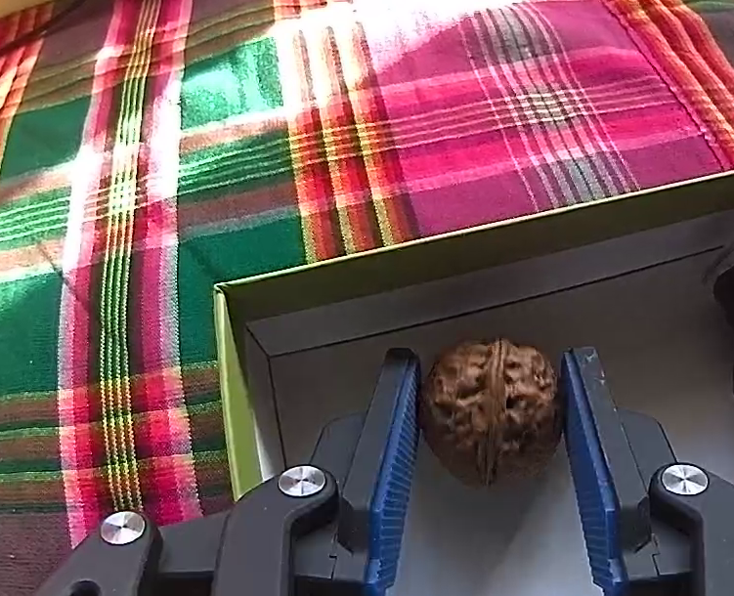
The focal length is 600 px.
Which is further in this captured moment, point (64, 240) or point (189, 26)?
point (189, 26)

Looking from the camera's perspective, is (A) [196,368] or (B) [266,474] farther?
(A) [196,368]

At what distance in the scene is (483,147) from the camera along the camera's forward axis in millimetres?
167

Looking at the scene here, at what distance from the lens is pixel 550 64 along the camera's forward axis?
0.181 m

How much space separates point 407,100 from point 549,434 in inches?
4.49

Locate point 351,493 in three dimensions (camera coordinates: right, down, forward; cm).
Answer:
(-0.3, 2.8, 8.3)

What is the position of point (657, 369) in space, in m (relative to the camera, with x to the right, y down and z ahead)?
(0.067, 0.019, 0.130)

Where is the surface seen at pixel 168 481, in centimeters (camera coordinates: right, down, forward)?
(-4.8, 4.4, 13.3)

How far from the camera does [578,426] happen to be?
0.315 feet

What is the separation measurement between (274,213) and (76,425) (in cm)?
7.9

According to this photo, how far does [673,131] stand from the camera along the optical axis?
164mm

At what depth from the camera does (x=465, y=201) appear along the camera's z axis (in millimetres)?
158

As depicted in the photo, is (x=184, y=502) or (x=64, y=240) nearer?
(x=184, y=502)

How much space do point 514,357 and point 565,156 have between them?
0.077 metres

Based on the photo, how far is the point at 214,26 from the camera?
0.209 m

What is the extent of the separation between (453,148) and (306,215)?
0.153ft

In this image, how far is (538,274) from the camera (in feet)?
0.430

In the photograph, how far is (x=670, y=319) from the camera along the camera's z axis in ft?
0.441

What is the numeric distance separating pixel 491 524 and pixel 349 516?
0.052m

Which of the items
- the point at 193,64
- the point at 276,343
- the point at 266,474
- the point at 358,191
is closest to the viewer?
the point at 266,474

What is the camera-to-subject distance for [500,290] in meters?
0.134

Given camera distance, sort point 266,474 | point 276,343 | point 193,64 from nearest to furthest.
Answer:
point 266,474 < point 276,343 < point 193,64

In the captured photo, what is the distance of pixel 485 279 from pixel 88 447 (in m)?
0.107
